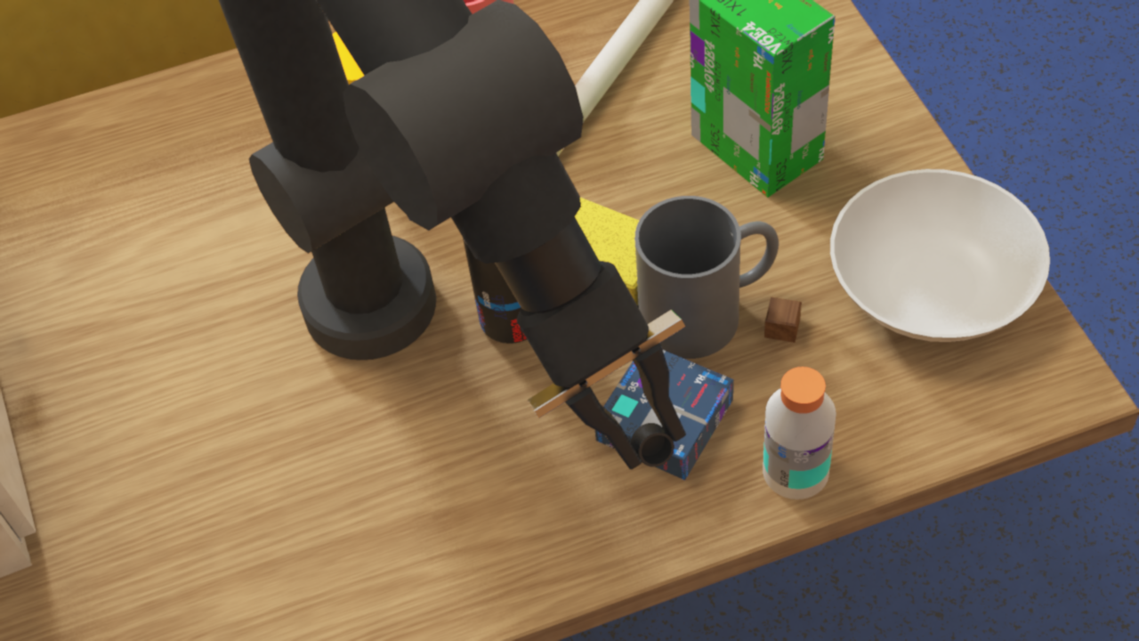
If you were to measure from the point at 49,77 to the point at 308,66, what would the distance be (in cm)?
65.5

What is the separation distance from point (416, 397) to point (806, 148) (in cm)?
38.7

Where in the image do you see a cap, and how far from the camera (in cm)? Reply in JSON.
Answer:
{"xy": [652, 444], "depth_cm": 90.1}

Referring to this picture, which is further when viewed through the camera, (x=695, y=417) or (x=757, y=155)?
(x=757, y=155)

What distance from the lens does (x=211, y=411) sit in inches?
49.06

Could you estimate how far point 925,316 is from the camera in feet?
4.087

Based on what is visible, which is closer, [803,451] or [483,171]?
[483,171]

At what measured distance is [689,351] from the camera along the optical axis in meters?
1.234

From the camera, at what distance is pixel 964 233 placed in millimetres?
1283

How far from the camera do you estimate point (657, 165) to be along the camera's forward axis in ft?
4.478

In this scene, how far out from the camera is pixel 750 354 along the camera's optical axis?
124.1cm

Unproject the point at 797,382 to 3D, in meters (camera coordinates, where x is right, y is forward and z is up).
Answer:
(0.157, 1.086, -0.042)

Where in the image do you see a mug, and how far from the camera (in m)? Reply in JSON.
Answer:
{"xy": [695, 250], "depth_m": 1.254}

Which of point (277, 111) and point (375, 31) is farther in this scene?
point (277, 111)

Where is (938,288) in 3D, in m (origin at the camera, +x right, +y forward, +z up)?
(0.294, 1.261, 0.026)

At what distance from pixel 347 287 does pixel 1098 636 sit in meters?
1.183

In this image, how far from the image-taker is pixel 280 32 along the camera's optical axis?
1030 millimetres

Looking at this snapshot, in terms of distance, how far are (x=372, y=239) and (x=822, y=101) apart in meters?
0.387

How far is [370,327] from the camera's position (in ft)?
4.069
